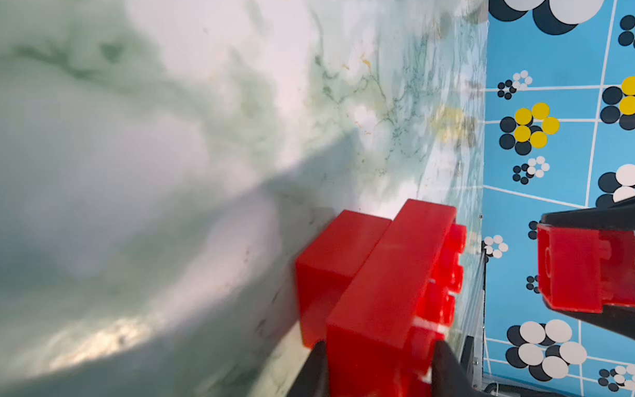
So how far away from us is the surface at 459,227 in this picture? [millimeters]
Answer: approximately 121 mm
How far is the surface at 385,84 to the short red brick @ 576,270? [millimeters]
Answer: approximately 112 mm
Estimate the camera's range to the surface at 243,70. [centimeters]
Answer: approximately 8.4 cm
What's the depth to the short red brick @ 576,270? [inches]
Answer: approximately 5.3 in
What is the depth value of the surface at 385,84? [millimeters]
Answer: approximately 158 mm
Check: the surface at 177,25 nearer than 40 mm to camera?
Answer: no
